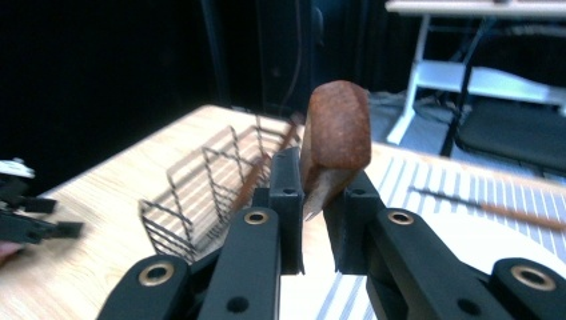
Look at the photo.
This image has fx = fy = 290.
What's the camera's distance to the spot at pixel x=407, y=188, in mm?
488 millimetres
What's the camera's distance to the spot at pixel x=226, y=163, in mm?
574 millimetres
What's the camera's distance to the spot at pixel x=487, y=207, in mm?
433 millimetres
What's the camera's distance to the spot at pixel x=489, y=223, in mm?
399 millimetres
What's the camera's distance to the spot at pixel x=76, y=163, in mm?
1061 millimetres
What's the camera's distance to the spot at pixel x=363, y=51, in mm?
2106 millimetres
